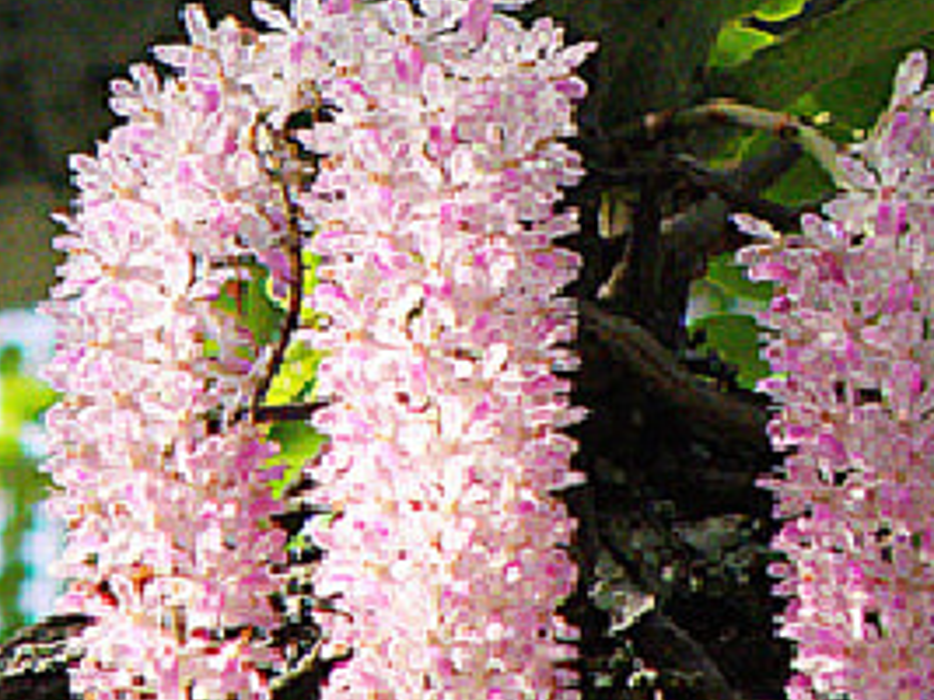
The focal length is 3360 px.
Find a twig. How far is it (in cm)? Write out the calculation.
Position in the image: (673, 376)
Opposite edges: (578, 309), (767, 446)
Size in pixels = sqrt((767 - 578)^2 + (446 - 309)^2) = 233 px
Real size ≈ 5.3 cm
Distance from the camera = focal length * real size / size in pixels = 3360 * 5.3 / 233 = 76.4 cm
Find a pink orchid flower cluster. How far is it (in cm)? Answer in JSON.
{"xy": [404, 481], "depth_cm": 65.7}
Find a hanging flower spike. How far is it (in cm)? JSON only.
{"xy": [911, 603], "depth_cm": 66.2}
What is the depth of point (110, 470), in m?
0.69
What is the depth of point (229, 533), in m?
0.69
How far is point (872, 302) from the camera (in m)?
0.67
